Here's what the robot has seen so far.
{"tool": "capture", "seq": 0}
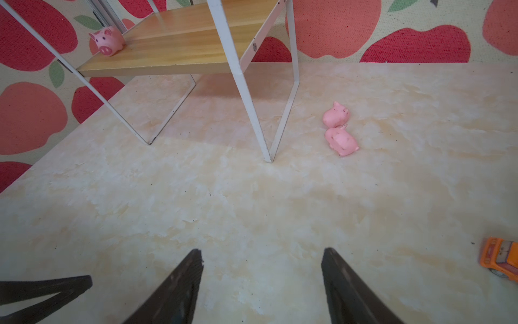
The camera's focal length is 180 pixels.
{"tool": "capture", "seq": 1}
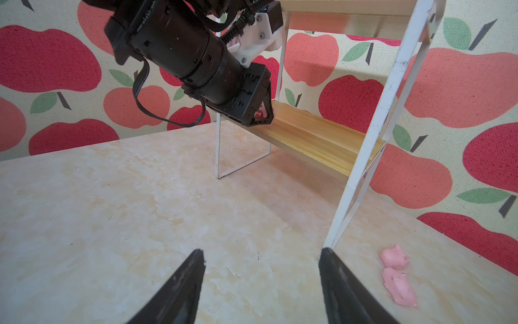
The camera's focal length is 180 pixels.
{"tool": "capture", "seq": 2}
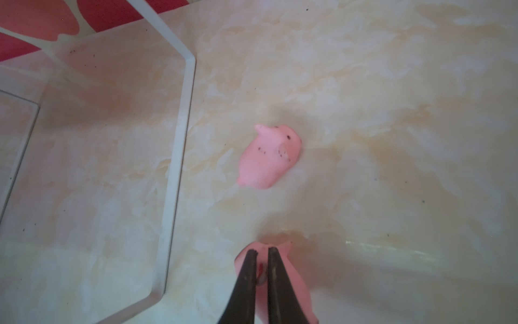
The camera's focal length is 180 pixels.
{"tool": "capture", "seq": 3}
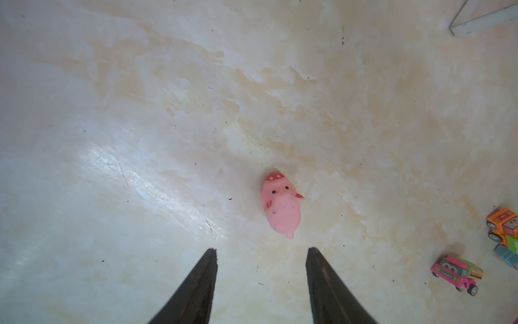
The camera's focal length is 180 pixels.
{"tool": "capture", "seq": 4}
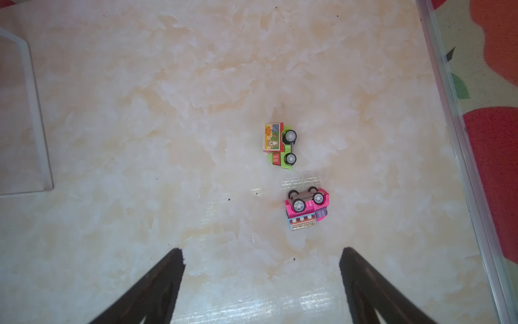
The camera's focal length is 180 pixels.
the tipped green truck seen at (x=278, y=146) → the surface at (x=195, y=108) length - 0.122 metres
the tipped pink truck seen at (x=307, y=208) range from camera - 0.191 metres
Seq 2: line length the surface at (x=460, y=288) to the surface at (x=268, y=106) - 0.151 metres
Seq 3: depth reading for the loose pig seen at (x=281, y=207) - 0.145 metres
